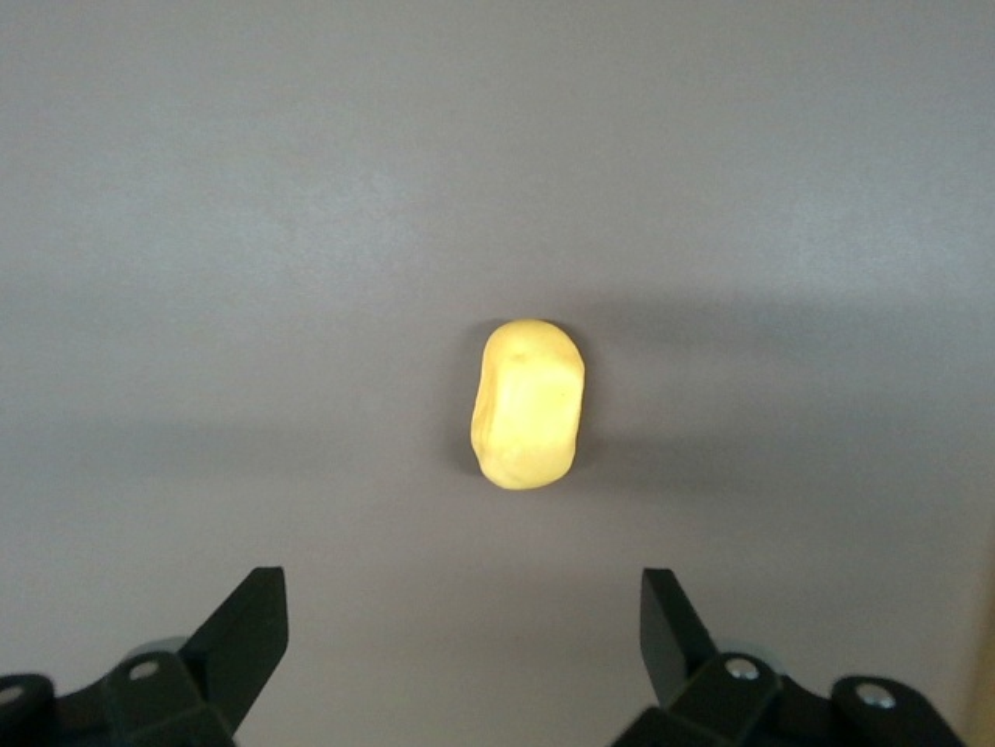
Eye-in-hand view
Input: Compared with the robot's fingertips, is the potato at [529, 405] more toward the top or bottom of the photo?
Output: The potato at [529, 405] is nearer the top of the photo than the robot's fingertips.
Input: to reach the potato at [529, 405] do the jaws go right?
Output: Yes
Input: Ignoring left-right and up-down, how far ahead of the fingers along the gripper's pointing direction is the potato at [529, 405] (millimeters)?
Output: About 142 millimeters, forward only.
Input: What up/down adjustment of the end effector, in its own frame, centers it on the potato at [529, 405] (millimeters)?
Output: Move 37 millimeters up.
